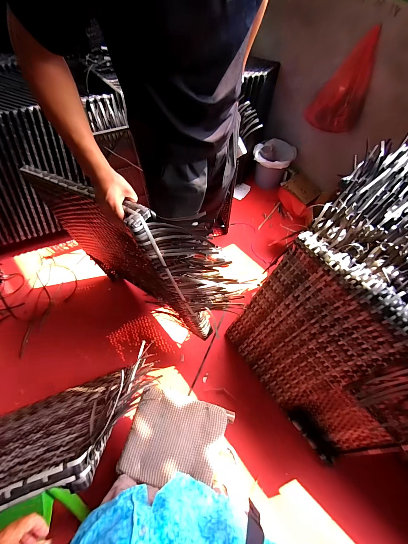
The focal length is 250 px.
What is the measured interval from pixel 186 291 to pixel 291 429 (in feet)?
2.642

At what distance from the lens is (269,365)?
1.081m

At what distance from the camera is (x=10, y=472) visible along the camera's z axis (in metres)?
0.550

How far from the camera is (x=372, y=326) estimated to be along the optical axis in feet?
2.253

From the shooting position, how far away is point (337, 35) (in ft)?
3.755

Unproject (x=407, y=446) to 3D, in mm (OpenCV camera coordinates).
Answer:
(635, 544, 773)

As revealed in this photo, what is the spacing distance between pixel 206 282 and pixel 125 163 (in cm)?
83.9

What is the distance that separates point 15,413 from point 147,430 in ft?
2.109

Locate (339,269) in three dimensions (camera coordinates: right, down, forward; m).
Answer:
(0.382, -0.006, 0.698)

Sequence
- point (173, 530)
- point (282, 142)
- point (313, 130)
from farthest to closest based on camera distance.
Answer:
point (282, 142) > point (313, 130) > point (173, 530)

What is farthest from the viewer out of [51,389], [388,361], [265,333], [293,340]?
[51,389]

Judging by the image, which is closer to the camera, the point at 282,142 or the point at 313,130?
the point at 313,130

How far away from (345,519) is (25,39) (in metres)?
1.654

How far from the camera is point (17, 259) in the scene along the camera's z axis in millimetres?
1482

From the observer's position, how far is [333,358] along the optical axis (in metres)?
0.817

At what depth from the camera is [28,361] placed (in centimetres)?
123.6

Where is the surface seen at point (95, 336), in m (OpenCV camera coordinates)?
(-0.555, 0.332, 1.271)

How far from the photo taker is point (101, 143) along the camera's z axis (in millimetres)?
1099

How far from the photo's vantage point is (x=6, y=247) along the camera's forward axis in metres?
1.417

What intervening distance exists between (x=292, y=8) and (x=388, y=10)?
438 mm

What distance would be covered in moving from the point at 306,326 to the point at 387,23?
4.150 ft

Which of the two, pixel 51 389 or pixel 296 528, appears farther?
pixel 51 389
